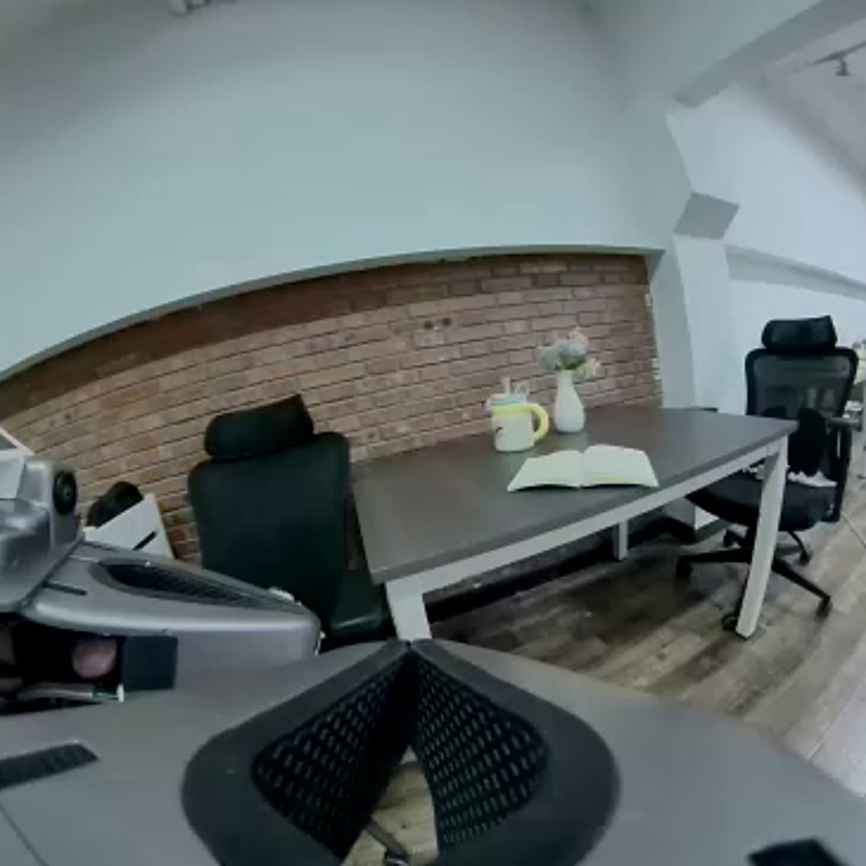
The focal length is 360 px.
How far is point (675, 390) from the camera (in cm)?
151.8
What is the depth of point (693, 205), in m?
1.123
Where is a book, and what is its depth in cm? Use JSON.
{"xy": [596, 466], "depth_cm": 70.5}
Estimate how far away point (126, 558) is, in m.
0.134
